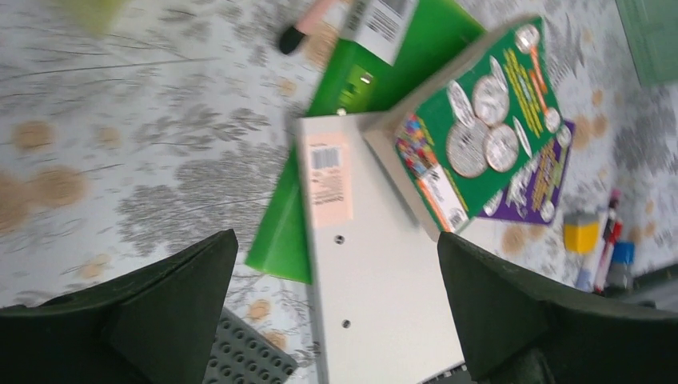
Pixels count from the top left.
### From the camera's view, to sweep the worn book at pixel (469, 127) away from the gripper, do you sweep to the left?
no

### As the camera sees it, on which side, left or right, is the worn book free to be touched without a sideways swipe also catching the dark grey studded baseplate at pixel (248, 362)?
right

### If I rotate the picture 270 degrees clockwise, is the gripper above or below the dark grey studded baseplate?
above

